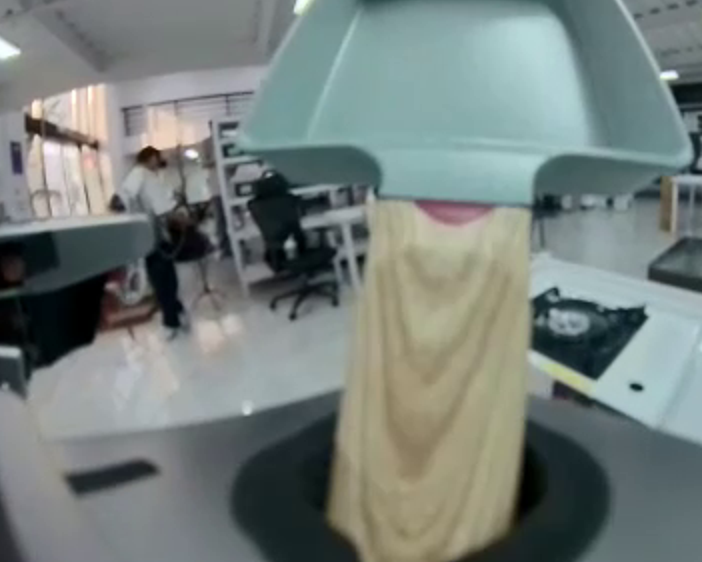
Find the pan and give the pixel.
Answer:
(461, 69)

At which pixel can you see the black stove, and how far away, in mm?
[587,323], 409 mm

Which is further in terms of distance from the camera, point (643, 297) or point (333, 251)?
point (333, 251)

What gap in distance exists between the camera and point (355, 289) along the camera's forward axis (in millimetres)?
3107

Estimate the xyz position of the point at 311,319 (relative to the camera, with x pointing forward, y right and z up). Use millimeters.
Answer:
(2680, -347, -328)

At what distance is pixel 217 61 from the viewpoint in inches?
124.41

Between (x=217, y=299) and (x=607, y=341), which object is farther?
(x=217, y=299)

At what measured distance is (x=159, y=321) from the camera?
3144 mm

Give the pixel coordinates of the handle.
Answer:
(431, 369)

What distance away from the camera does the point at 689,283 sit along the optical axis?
28.39 inches

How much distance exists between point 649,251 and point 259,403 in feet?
13.070

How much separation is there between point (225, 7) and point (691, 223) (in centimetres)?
655.1

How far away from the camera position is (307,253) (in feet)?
9.438

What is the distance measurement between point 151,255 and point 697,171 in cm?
702.0

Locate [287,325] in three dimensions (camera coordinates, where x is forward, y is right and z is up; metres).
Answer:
(2.670, -0.551, -0.379)

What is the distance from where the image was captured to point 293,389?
187.8 centimetres

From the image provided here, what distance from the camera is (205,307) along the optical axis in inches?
130.59

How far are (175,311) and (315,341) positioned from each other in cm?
143.0

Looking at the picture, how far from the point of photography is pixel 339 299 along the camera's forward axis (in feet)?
9.632

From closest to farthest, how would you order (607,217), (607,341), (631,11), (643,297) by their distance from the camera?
(607,341) → (643,297) → (631,11) → (607,217)
